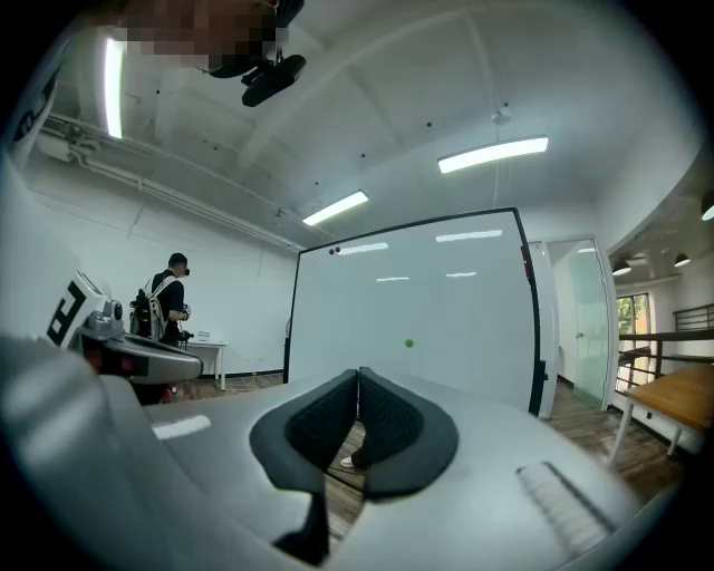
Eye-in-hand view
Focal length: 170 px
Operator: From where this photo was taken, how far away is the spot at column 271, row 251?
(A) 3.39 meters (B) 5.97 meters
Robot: A
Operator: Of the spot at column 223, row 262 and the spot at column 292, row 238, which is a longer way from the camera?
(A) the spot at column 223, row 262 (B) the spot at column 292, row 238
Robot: B
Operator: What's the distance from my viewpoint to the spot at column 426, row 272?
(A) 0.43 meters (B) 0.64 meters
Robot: B
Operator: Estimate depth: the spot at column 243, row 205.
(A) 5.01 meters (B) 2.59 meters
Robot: B
